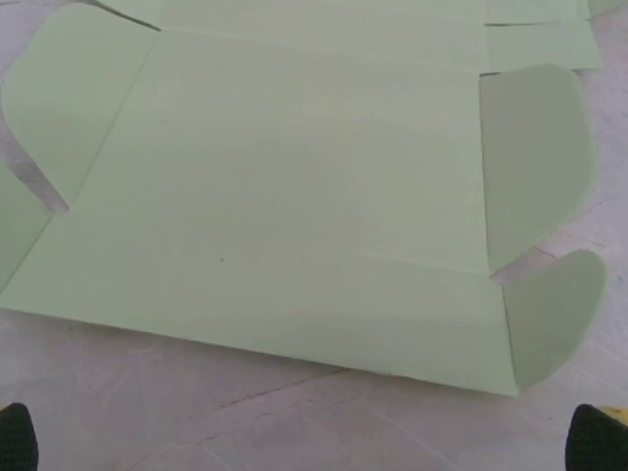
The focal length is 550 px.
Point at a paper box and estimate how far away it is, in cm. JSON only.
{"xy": [304, 174], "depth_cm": 19.6}
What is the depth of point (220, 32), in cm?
24.3
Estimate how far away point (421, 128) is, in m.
0.212
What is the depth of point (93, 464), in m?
0.136
